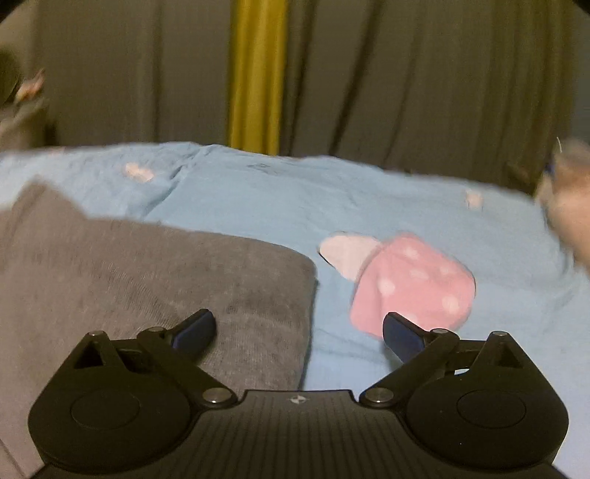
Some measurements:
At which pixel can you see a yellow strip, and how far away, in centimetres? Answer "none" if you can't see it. (257, 74), 90.2 centimetres
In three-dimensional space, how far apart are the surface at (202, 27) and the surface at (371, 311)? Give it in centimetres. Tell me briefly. As the crow flies, the surface at (202, 27) to the surface at (371, 311) is 124.5 centimetres.
